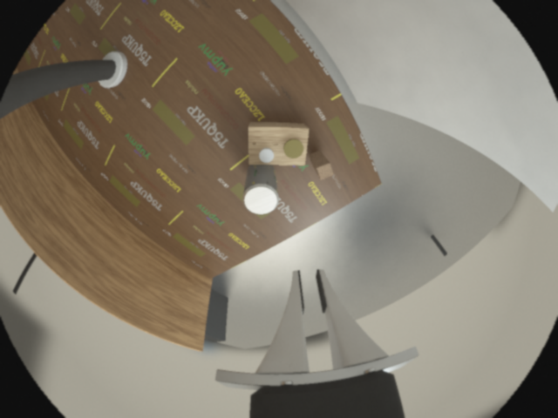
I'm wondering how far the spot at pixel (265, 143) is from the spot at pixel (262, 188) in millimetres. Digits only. 93
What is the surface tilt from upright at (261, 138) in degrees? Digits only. 89
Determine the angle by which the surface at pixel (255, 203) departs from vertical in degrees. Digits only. 90
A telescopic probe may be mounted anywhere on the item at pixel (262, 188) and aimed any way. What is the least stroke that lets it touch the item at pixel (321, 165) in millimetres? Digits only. 85
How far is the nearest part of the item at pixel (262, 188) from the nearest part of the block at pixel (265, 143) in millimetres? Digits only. 7
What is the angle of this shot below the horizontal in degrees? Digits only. 53
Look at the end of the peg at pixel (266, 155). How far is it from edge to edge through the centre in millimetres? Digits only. 28
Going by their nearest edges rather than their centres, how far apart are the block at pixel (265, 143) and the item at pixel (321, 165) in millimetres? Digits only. 18
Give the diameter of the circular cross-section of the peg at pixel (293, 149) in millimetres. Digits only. 39
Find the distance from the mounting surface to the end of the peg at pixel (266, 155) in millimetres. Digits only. 10
